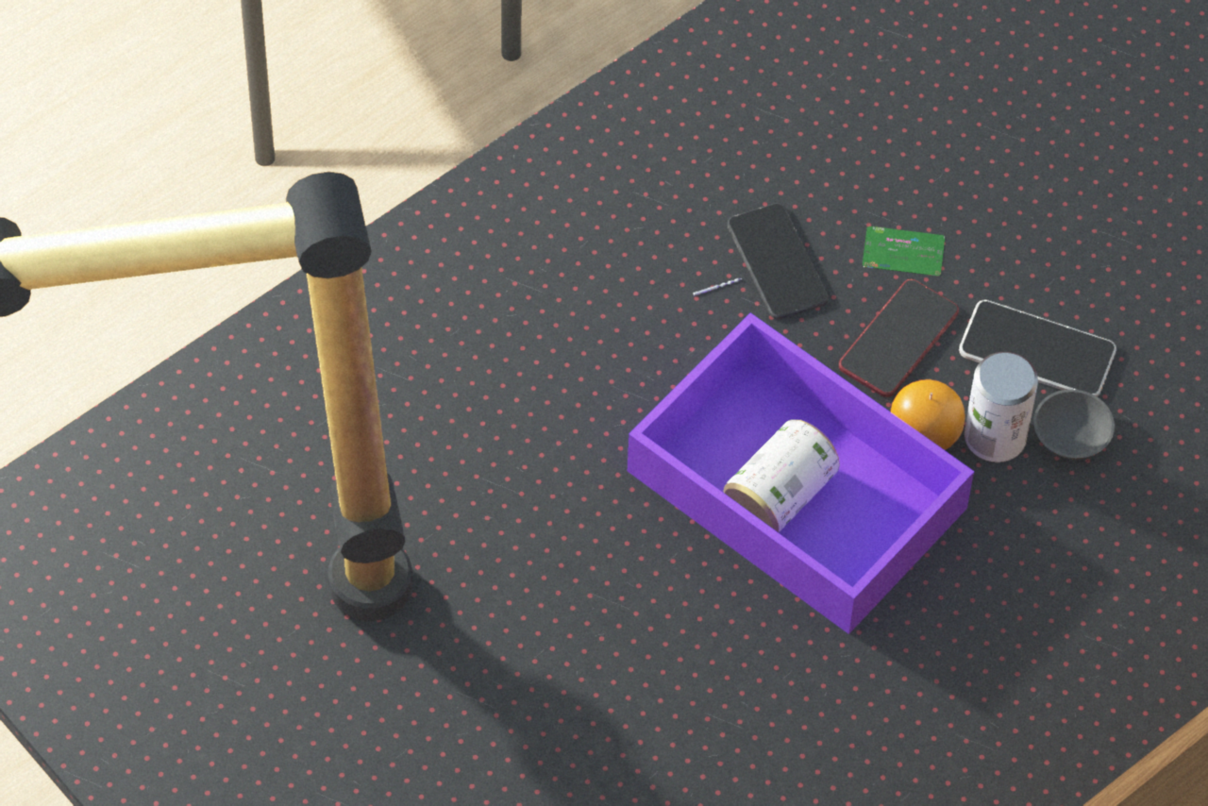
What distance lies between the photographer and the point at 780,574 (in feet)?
14.013

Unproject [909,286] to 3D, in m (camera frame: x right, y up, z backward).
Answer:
(0.332, 0.127, -4.476)

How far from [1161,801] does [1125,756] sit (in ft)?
0.610

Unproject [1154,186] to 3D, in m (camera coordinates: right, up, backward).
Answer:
(0.610, 0.240, -4.563)

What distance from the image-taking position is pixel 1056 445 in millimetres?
4376

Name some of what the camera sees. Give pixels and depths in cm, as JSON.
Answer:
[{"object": "bowl", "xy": [1073, 424], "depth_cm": 439.2}]

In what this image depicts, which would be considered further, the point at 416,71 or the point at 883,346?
the point at 416,71

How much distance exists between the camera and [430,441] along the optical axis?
4.370m

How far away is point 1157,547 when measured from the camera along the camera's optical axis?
4.317 m

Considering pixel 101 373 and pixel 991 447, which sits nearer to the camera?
pixel 991 447

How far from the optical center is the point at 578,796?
4.150 m

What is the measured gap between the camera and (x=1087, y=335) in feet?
14.590

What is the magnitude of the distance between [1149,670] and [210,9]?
2036 mm

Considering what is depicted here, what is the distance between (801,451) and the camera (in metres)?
4.282

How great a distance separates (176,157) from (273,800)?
165.2 centimetres

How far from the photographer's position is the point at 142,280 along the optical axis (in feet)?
18.017

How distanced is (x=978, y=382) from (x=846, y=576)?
0.244 m

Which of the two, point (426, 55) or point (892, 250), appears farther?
point (426, 55)
